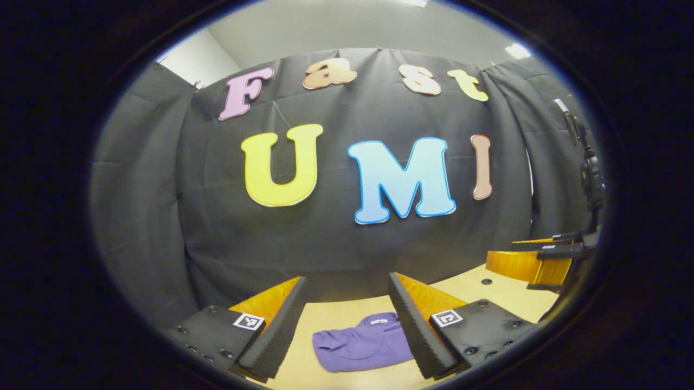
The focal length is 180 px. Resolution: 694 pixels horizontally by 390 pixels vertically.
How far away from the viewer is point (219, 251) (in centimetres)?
64.1

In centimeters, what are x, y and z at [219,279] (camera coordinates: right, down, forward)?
(-68.1, 49.5, 64.9)

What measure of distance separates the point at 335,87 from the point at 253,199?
2.168 feet

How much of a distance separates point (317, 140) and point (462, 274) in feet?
3.12

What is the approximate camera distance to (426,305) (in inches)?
2.80

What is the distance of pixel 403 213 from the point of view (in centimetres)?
60.3

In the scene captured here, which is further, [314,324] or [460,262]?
[460,262]

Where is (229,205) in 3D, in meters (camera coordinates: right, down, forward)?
(-0.508, 0.032, 0.632)

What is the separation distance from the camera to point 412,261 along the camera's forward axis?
61.4 cm

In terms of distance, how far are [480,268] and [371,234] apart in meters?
0.65

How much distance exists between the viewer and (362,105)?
62.1 centimetres

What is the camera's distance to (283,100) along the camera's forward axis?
2.110ft

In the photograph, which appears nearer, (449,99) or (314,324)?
(314,324)

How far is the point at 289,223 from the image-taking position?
0.62m

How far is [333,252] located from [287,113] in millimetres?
681

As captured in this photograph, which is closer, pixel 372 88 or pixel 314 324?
pixel 314 324

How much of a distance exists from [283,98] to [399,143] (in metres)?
0.58

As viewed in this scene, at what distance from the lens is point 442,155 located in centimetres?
58.6

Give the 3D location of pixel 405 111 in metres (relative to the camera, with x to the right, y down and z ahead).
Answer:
(0.246, -0.416, 0.609)

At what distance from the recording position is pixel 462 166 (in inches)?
22.91

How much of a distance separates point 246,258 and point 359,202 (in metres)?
0.56
